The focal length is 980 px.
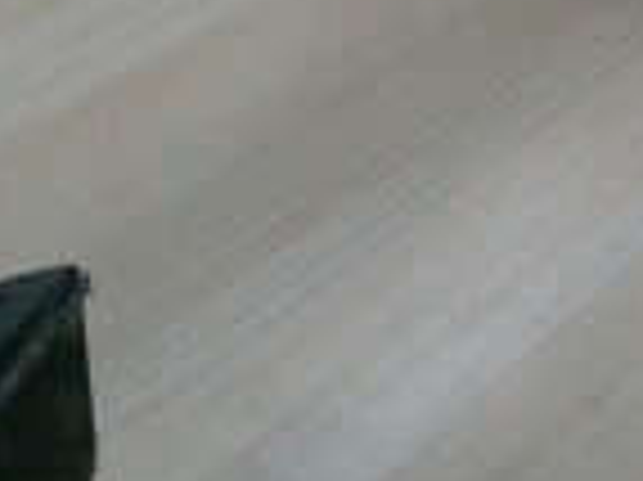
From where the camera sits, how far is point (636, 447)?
0.133 m

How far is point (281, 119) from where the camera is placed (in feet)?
0.534

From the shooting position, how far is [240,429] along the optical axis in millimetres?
133

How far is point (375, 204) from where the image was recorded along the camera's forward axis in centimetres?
15.4

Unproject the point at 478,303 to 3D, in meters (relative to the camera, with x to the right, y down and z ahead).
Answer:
(0.024, 0.009, 0.145)

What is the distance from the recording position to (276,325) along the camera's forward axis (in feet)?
0.465

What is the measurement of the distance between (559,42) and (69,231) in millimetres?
92

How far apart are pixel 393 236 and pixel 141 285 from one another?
3.9 cm

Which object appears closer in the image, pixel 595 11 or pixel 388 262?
pixel 388 262

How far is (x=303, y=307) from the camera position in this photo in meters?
0.143

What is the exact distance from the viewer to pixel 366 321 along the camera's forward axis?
142 mm

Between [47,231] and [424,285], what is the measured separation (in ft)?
0.189

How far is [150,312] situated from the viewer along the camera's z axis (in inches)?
5.60

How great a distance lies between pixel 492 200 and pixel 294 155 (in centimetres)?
3.3

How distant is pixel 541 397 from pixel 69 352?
7.2 centimetres

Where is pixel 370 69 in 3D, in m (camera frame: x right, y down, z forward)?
(0.009, -0.030, 0.170)

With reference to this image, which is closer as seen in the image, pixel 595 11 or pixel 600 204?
pixel 600 204

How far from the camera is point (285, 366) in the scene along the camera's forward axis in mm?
138

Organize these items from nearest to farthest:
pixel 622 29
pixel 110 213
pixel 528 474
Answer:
pixel 528 474, pixel 110 213, pixel 622 29

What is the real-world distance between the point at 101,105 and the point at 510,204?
69mm

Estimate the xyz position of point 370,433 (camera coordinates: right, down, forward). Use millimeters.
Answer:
(7, 26, 133)

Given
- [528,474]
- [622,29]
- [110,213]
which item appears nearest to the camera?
[528,474]

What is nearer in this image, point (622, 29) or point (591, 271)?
point (591, 271)
